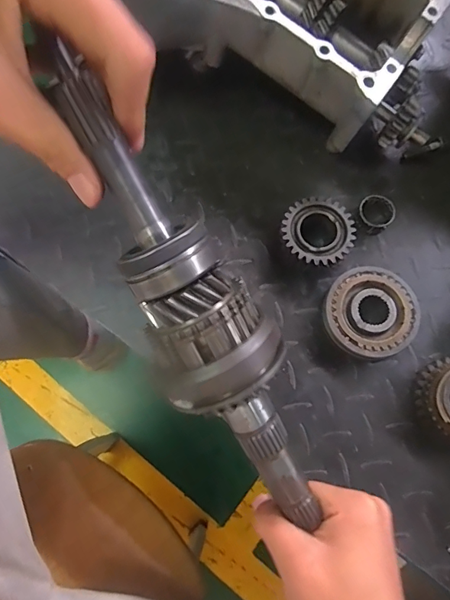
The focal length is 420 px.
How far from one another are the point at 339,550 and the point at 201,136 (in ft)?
1.243

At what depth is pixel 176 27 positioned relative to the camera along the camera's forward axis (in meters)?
0.375

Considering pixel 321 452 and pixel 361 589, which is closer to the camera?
pixel 361 589

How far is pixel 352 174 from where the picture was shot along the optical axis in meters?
0.426

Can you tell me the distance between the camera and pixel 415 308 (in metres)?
0.363

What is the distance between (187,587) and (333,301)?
1.423 ft

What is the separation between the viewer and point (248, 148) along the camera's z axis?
433 millimetres

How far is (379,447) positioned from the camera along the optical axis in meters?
0.351

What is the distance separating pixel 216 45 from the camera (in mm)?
408

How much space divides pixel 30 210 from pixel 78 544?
0.446 m

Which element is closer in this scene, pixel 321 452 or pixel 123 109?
pixel 123 109

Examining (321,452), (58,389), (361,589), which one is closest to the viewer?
(361,589)

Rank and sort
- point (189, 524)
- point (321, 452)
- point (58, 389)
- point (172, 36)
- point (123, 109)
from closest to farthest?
1. point (123, 109)
2. point (321, 452)
3. point (172, 36)
4. point (189, 524)
5. point (58, 389)

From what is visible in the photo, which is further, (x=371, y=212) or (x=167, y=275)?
(x=371, y=212)

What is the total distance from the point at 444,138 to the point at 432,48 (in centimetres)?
12.1

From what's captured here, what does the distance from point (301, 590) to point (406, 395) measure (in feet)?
0.623

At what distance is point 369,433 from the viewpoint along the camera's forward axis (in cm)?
35.4

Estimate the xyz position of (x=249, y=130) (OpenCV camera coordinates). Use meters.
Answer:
(0.026, -0.173, 0.439)

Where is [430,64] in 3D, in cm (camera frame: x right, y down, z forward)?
(22.2, -25.5, 46.6)

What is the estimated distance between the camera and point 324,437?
354mm

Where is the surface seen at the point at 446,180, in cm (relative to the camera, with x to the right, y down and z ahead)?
(21.8, -11.7, 41.9)

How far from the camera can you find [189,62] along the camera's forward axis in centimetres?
46.9

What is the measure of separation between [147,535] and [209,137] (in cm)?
51.2
